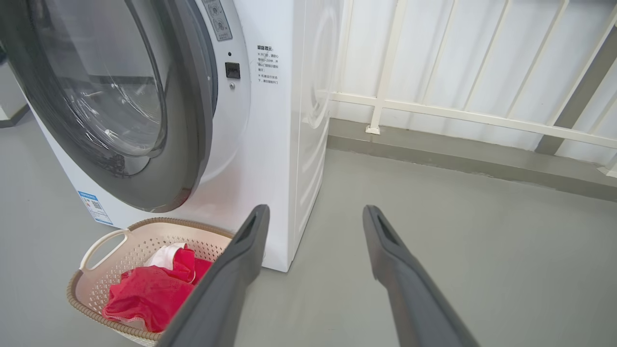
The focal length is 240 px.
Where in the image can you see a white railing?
(434, 110)

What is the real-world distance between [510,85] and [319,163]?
3.185 feet

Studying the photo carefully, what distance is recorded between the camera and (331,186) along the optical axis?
0.896 metres

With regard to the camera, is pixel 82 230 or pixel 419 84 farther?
pixel 419 84

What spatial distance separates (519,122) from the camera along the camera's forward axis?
1.033 meters

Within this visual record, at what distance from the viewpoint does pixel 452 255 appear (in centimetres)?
66.1

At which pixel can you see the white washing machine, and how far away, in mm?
(270,144), 378 mm

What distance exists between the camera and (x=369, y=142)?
1.112 metres

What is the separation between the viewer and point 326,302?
20.65 inches

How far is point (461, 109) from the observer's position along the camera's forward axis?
43.58 inches

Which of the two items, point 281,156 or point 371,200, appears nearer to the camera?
point 281,156

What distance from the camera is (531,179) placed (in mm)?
1030

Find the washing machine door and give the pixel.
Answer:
(185,159)

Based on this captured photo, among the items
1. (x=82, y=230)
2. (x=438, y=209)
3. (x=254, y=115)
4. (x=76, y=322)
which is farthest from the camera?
(x=438, y=209)

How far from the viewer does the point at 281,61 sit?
0.309 m

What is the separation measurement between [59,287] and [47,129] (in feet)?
1.164

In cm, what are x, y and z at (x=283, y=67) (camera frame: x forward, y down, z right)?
(31.1, -13.8, -3.0)

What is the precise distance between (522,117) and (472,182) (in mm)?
408

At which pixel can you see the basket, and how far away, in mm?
[96,246], 439 mm

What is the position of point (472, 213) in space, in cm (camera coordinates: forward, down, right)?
(82.7, 14.6, 58.9)

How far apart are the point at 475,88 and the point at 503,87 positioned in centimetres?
14.9
